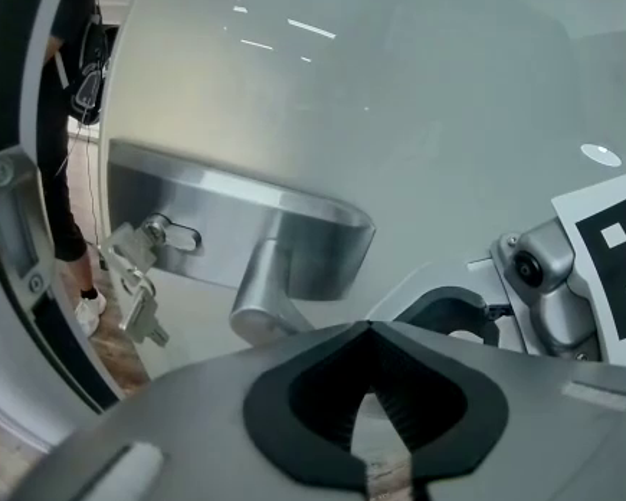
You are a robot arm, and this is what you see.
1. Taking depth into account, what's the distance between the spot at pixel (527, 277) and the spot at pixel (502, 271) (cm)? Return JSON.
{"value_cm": 1.9}
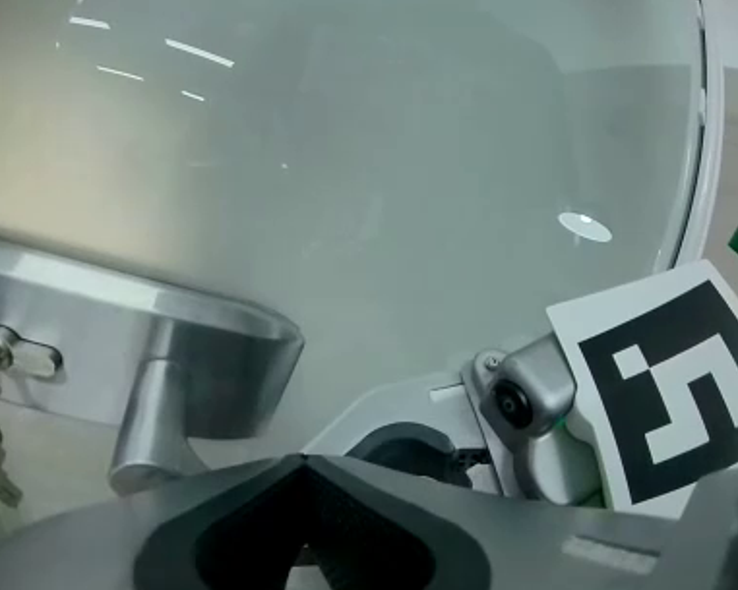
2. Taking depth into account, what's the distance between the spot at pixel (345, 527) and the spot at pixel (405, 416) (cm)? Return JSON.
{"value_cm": 5.7}
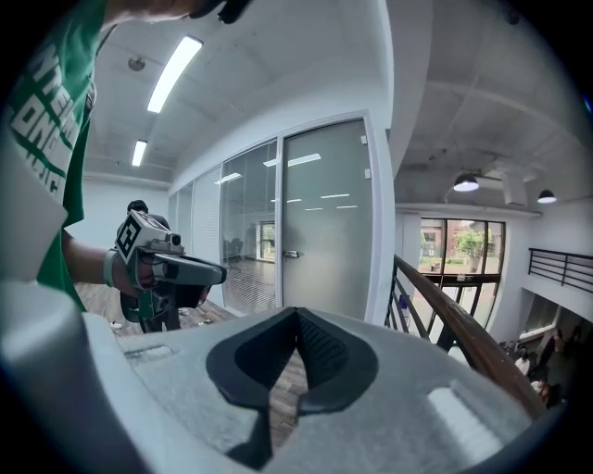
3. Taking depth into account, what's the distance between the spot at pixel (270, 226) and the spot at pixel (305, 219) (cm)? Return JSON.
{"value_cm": 41.0}
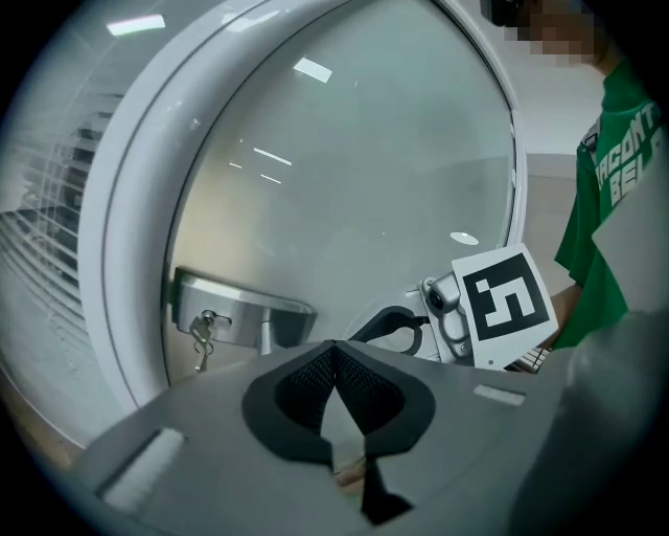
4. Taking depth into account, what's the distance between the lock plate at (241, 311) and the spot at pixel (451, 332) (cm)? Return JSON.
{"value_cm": 21.1}
